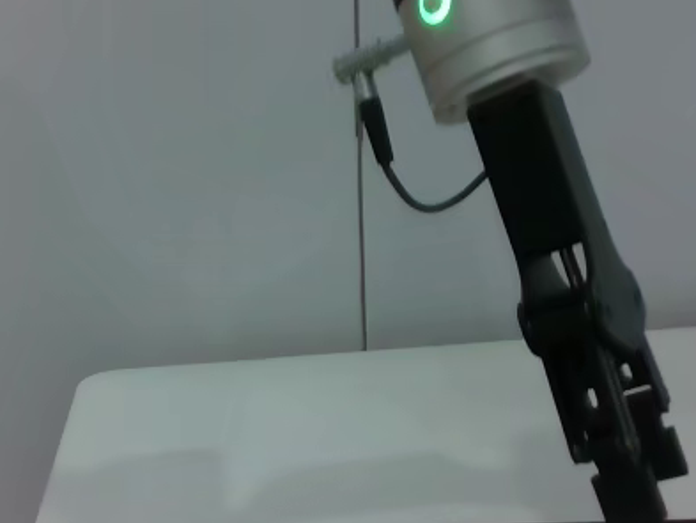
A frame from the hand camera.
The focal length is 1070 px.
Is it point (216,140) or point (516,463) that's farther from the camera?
I think point (216,140).
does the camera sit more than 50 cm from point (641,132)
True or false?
true
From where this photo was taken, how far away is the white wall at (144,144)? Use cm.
Approximately 80.7 cm.
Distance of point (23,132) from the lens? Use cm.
Its depth is about 79.0 cm.
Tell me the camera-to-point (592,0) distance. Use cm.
Depth: 84.2 cm.
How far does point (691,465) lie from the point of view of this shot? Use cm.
Looks like 65.8 cm.
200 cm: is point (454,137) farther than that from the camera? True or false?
false
